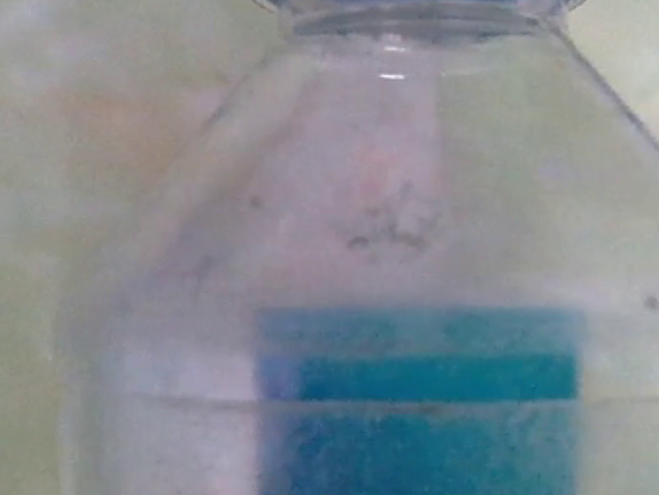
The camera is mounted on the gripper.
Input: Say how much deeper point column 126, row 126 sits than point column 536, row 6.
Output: Roughly 2.0 inches
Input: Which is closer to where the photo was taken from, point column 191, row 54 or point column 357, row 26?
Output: Point column 357, row 26
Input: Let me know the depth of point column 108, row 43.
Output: Roughly 4.7 inches
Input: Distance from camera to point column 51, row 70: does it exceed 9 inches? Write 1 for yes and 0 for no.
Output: 0
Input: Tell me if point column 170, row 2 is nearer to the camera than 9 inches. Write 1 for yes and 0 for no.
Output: 1
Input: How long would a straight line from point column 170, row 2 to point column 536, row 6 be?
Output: Roughly 2.7 inches
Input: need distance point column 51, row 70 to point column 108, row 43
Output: Roughly 0.4 inches
